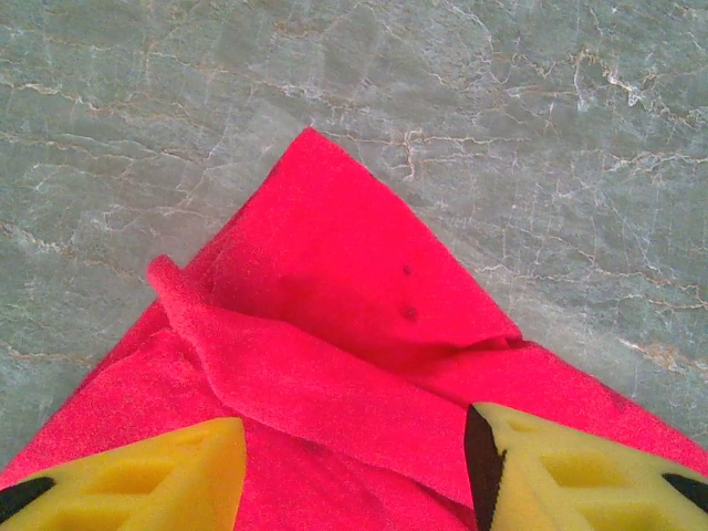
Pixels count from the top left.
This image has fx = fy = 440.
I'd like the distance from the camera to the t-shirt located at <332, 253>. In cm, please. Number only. 18.0
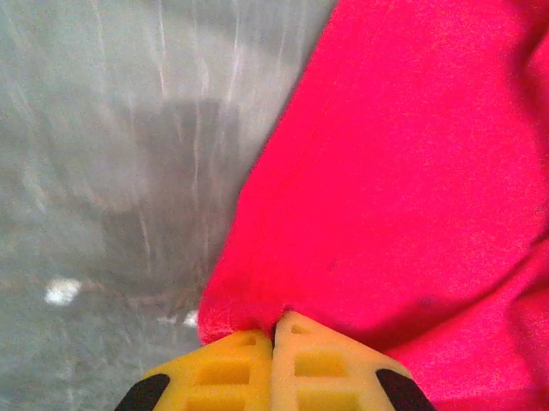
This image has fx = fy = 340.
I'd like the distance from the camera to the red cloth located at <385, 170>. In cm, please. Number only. 11.4
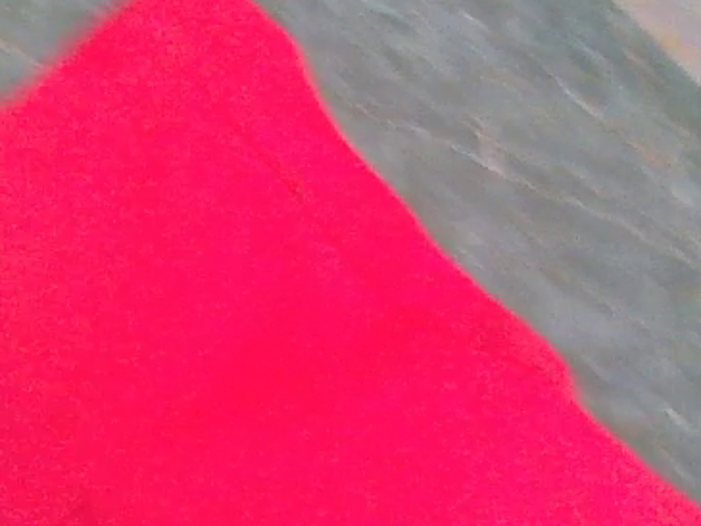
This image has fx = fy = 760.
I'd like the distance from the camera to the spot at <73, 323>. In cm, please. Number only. 21.9
